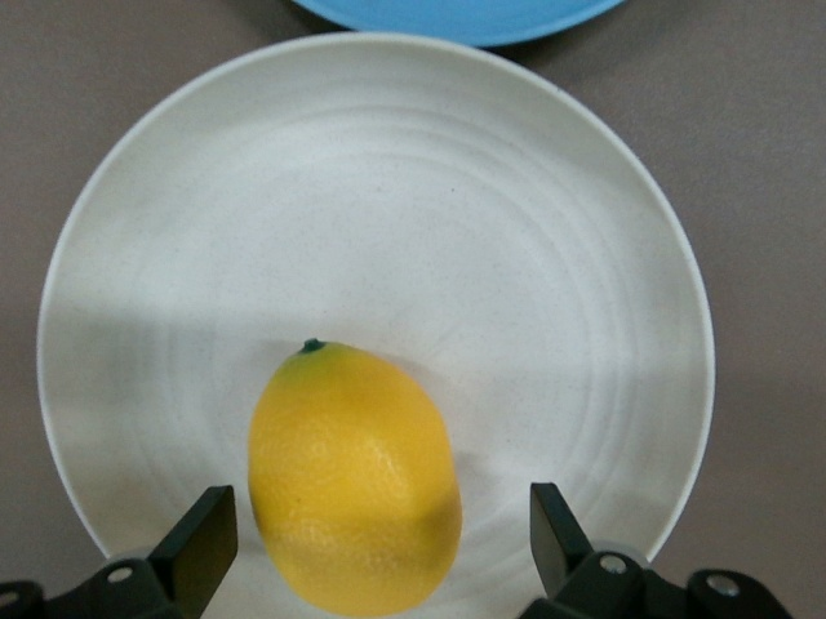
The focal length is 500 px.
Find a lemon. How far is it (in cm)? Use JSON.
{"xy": [355, 476], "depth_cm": 14.0}
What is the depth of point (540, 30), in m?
0.15
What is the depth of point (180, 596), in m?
0.11
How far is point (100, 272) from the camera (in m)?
0.16
